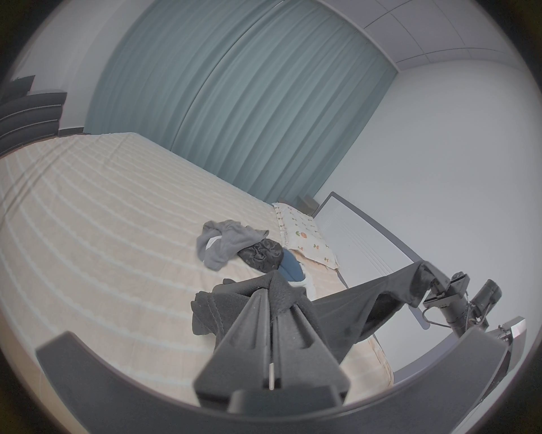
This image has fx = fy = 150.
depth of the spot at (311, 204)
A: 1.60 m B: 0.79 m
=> A
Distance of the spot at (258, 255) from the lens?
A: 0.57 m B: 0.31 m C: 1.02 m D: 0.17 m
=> A
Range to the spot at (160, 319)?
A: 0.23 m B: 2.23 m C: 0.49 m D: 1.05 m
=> A
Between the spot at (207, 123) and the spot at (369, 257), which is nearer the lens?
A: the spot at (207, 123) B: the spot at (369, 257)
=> B
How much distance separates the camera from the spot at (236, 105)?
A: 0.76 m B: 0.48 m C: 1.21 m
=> C
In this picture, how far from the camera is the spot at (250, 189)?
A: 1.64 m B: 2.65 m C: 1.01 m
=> A
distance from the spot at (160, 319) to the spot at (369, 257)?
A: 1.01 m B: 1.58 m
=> A
